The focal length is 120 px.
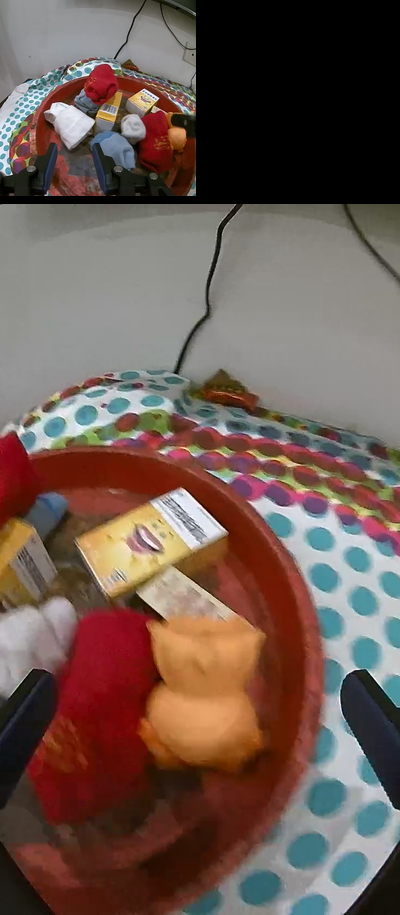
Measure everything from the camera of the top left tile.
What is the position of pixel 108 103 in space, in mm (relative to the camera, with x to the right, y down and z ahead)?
(19, 9, 207)

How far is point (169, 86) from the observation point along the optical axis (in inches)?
16.93

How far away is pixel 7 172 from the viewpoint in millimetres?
221

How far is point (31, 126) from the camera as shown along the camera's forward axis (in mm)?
160

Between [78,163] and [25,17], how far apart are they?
65.4 centimetres

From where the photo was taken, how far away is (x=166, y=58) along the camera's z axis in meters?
0.430

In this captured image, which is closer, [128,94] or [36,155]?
[36,155]

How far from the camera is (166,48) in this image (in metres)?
0.406

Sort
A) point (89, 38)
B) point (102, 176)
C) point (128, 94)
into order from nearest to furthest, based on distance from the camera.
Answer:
point (102, 176) → point (128, 94) → point (89, 38)

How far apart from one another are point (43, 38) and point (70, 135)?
520 mm

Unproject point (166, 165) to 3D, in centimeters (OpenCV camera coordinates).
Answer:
(10.6, 9.1, 13.6)

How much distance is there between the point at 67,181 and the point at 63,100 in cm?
17.4

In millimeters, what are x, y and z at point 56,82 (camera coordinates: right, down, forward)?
(-199, -78, 564)

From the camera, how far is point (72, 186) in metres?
0.132

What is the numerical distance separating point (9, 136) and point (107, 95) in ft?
1.214

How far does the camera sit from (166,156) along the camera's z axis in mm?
141

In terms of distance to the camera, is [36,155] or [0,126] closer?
[36,155]

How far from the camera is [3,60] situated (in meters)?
0.601

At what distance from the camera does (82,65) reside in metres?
0.418

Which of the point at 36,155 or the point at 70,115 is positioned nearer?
the point at 36,155

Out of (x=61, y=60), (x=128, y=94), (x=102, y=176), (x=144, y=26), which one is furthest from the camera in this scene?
(x=61, y=60)

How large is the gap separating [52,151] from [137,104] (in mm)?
192

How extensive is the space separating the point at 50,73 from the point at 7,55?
1.231 ft
